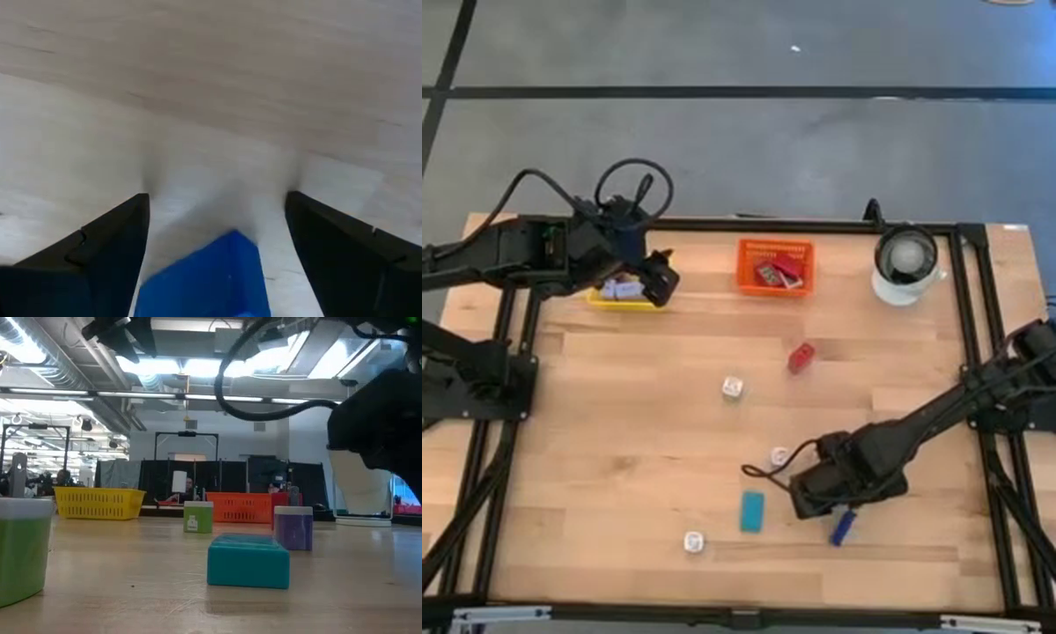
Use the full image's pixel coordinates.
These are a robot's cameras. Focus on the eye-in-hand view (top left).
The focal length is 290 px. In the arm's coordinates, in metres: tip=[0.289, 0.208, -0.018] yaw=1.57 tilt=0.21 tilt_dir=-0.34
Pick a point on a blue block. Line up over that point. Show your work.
Blue block: pixel (201, 281)
Spot straight below the gripper: (222, 205)
Offset right in the picture ≈ -0.006 m
Offset up in the picture ≈ -0.019 m
Picture right, in the arm's axes = (cos(yaw), sin(yaw)) = (cos(1.57), sin(1.57)) = (0.001, 1.000)
Picture up, in the arm's axes = (-sin(yaw), cos(yaw)) = (-1.000, 0.001)
Move = offset right * picture right + offset up * picture up = -0.006 * (0.001, 1.000) + (-0.019) * (-1.000, 0.001) = (0.019, -0.006) m
Target = tip + move = (0.289, 0.208) + (0.019, -0.006) = (0.308, 0.202) m
Length of the move = sqrt(0.019^2 + (-0.006)^2) = 0.01992 m
Lined up to begin with (within 0.02 m)? 0.01992 < 0.02, so yes
